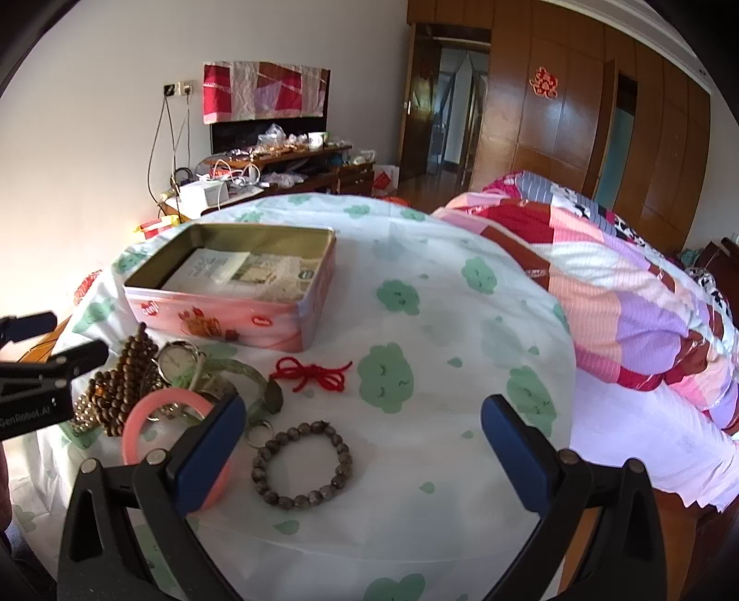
the point at (x=411, y=544) z distance from camera - 0.106 metres
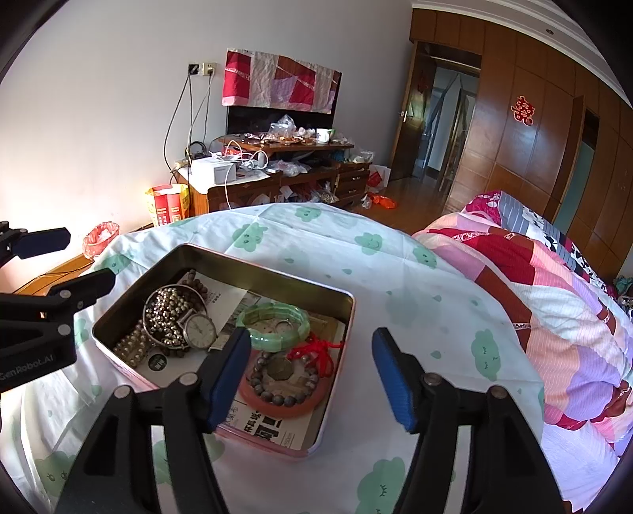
the point at (x=123, y=331) z distance from camera - 0.174 metres
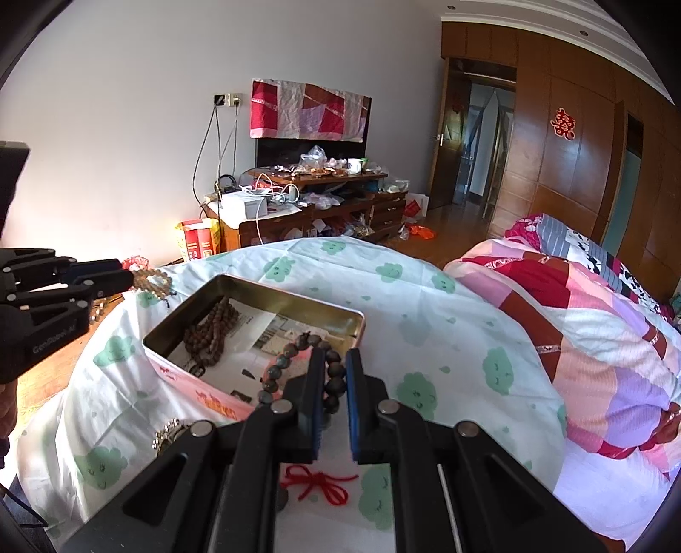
the point at (x=324, y=498) z distance from camera - 0.152 metres
